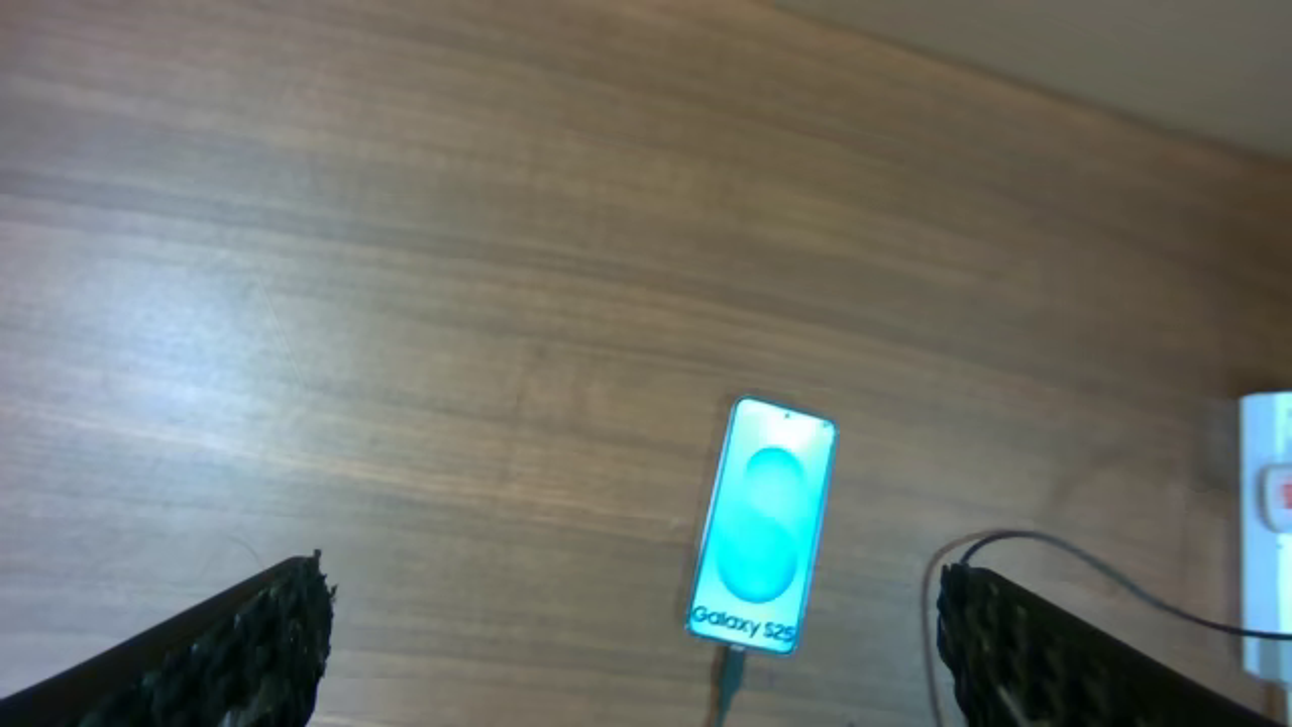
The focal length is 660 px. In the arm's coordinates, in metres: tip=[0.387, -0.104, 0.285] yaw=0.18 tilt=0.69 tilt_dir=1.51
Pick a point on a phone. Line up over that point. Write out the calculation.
Phone: pixel (760, 542)
Going straight down, the gripper lands at: (544, 526)
Offset right in the picture ≈ 0.131 m
Offset up in the picture ≈ -0.009 m
Picture right, in the arm's axes = (cos(yaw), sin(yaw)) = (cos(0.18), sin(0.18)) = (0.984, 0.179)
Picture up, in the arm's axes = (-sin(yaw), cos(yaw)) = (-0.179, 0.984)
Move = offset right * picture right + offset up * picture up = 0.131 * (0.984, 0.179) + (-0.009) * (-0.179, 0.984) = (0.131, 0.015) m
New position = tip + move = (0.387, -0.104) + (0.131, 0.015) = (0.518, -0.089) m
Distance to move = sqrt(0.131^2 + 0.015^2) = 0.132 m
Lined up to begin with (within 0.02 m)? 0.132 >= 0.02, so no
